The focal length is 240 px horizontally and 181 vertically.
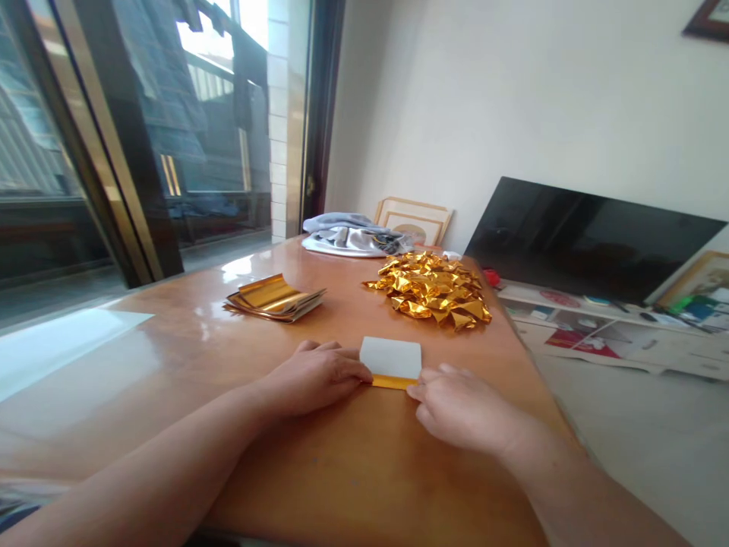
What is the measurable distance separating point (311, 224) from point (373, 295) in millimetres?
612

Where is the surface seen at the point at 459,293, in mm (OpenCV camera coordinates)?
(249, 69, 596)

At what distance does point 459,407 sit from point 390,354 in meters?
0.196

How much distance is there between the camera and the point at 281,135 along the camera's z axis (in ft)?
4.377

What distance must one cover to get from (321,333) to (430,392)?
0.879 feet

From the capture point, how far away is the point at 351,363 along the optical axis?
0.313 meters

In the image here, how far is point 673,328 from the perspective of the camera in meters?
1.227

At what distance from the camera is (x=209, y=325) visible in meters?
0.477

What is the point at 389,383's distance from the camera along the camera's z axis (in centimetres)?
35.4

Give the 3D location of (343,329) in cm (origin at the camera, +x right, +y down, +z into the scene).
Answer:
(-3.7, 14.9, 48.9)

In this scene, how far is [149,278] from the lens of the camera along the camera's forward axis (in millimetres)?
843

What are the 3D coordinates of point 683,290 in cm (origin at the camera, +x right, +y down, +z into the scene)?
(221.4, 15.7, 133.7)

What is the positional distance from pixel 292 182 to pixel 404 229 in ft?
2.388

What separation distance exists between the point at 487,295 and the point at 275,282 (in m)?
0.599

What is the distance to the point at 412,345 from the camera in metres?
0.425

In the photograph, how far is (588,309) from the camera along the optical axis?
129.0 centimetres

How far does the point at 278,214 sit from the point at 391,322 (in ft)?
4.564

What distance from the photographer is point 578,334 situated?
1505 millimetres
